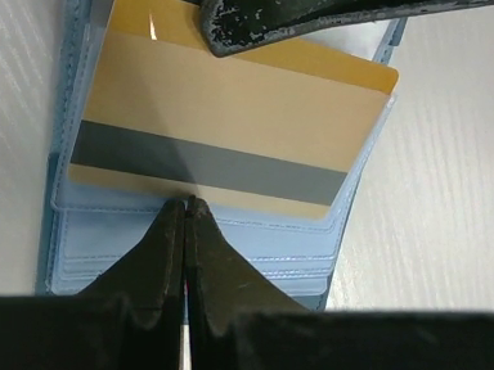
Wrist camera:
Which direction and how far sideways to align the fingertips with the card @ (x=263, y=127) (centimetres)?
Something like 2.2 centimetres right.
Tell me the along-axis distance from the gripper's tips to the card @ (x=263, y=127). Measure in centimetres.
About 1.6 centimetres, forward only.
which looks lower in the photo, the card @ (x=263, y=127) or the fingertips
In the photo, the fingertips appear lower than the card @ (x=263, y=127).
